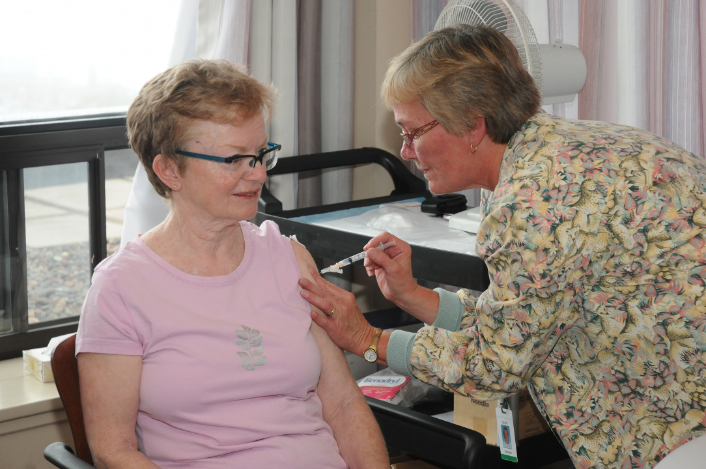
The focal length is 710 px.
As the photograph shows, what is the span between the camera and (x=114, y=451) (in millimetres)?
1272

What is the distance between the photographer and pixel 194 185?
141cm

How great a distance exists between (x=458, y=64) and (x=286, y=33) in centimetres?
123

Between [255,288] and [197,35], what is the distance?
4.02 ft

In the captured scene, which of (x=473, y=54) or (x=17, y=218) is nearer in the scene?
(x=473, y=54)

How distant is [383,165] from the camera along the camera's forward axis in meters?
2.71

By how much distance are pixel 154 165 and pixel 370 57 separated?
159 centimetres

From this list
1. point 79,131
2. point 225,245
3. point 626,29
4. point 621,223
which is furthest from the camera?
point 79,131

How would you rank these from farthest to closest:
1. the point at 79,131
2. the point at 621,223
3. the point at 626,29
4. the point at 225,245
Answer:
the point at 79,131 → the point at 626,29 → the point at 225,245 → the point at 621,223

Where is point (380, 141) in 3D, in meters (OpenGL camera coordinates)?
(0.11, 0.37, -2.85)

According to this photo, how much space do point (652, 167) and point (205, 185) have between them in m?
0.84

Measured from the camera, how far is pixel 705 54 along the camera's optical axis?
1905mm

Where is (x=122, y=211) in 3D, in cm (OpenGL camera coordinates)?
(-86, 9, -263)

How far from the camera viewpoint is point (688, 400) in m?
1.29

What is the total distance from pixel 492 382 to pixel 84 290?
1738 mm

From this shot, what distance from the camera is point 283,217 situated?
221 cm

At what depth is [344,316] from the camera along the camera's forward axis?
4.88 ft

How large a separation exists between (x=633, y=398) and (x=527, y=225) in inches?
16.1

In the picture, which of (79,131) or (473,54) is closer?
(473,54)

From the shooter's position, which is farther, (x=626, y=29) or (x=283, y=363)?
(x=626, y=29)

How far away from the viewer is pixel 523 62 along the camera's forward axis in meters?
1.75

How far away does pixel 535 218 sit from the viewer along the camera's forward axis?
1242 millimetres

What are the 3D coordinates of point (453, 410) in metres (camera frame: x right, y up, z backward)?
(0.29, -0.51, -2.05)
